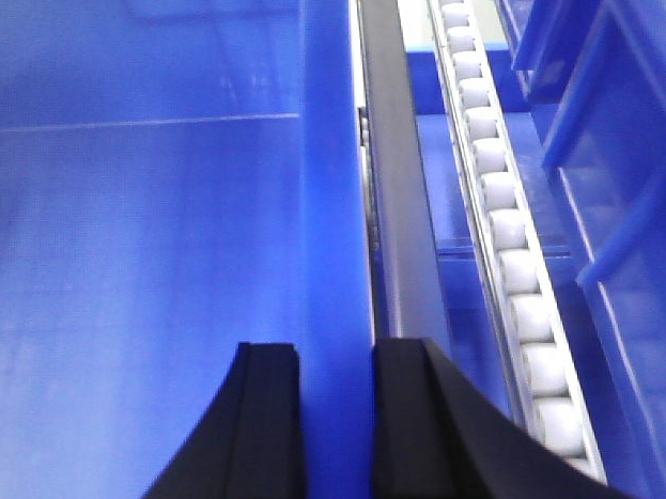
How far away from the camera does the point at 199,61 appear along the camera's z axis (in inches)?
11.35

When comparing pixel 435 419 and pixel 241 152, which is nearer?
pixel 435 419

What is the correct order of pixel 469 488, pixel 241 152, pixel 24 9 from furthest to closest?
1. pixel 241 152
2. pixel 24 9
3. pixel 469 488

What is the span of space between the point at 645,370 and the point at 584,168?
12.3cm

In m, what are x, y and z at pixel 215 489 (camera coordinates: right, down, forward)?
(-0.015, 0.032, 0.070)

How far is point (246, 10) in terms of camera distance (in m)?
0.270

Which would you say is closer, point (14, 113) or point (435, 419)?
point (435, 419)

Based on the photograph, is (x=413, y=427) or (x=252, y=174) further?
(x=252, y=174)

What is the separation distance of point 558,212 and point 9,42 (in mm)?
348

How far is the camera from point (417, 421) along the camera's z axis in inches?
3.34

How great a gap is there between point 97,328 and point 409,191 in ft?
0.664

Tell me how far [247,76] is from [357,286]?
0.223 metres

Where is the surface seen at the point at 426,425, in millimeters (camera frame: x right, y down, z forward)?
(15, 28, 84)

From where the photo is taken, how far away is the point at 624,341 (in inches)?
11.60

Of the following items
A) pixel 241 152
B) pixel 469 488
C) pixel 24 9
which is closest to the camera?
pixel 469 488

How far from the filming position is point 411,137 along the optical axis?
36.0cm

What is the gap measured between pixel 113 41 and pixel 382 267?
0.643 feet

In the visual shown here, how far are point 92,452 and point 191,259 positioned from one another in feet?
0.342

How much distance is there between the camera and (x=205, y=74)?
294 mm

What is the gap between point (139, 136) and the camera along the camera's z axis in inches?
13.02

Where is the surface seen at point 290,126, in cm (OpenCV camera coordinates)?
(-2.7, -7.5, 31.8)

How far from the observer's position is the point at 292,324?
308mm

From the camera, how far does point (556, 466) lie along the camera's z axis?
0.232 ft
